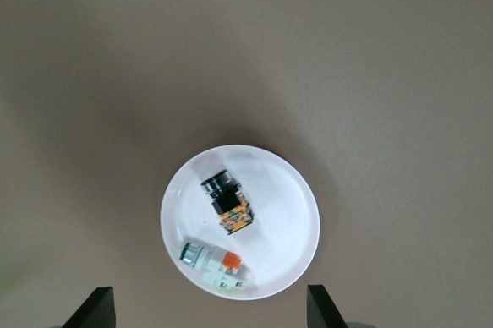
How far away from the fingertips is the white plate @ (276, 247)?
=> I'd put it at 22.7 centimetres.
